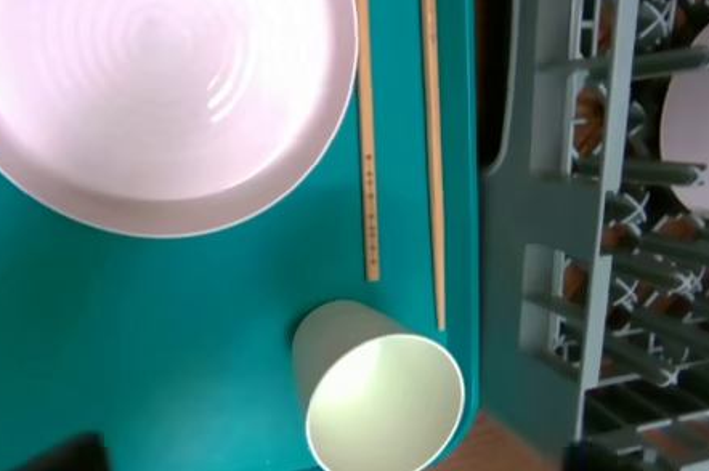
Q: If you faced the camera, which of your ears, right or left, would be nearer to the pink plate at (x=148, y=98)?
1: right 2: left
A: 1: right
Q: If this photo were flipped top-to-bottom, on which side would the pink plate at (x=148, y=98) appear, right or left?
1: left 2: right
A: 1: left
